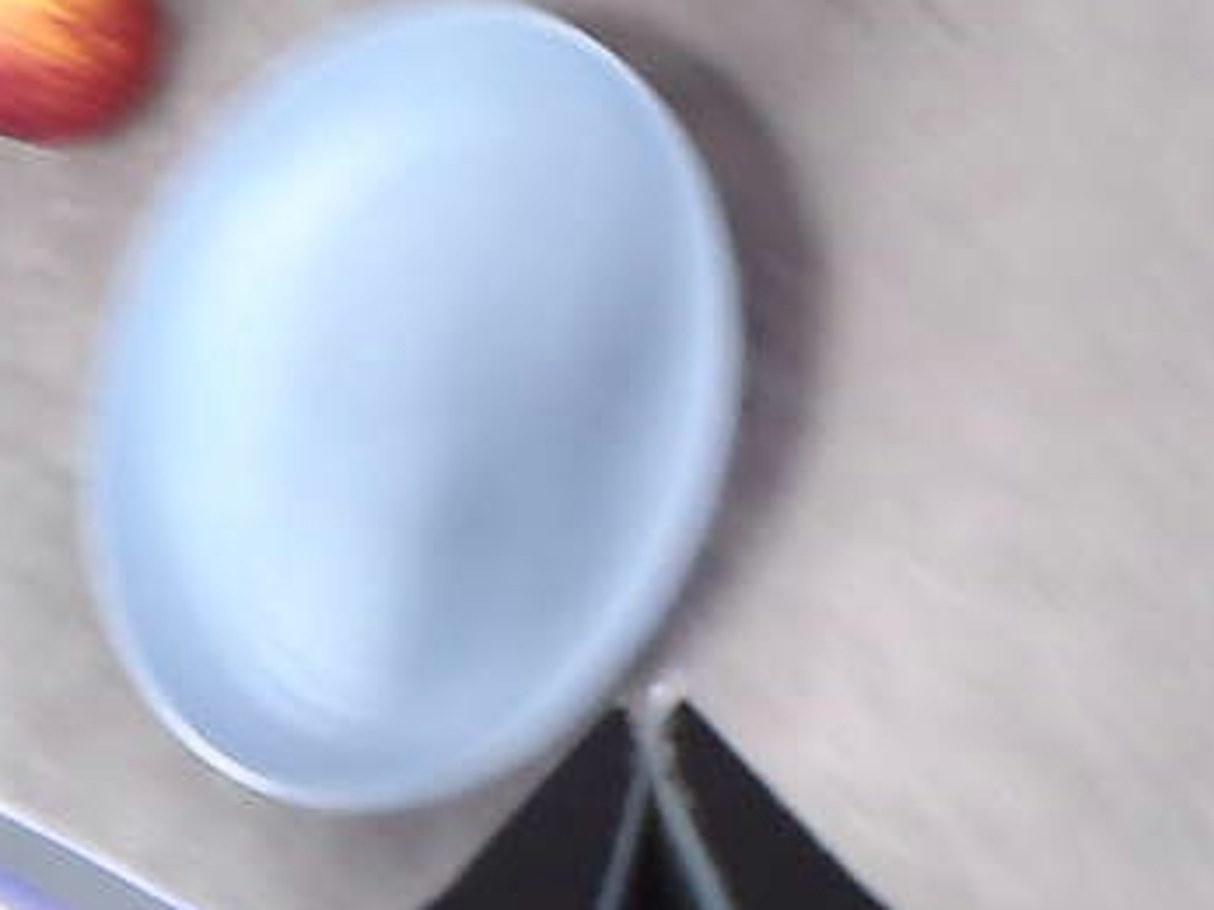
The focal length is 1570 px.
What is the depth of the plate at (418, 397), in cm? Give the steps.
True span ≈ 19.7 cm
Edges: (230, 773), (595, 44)
Span in the image = √((595 - 230)² + (773 - 44)²) = 815 px
Distance = focal length × true span / span in the image = 1570 × 19.7 / 815 = 37.9 cm
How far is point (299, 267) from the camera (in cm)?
44.7
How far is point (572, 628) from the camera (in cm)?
37.0
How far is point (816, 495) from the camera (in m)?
0.345
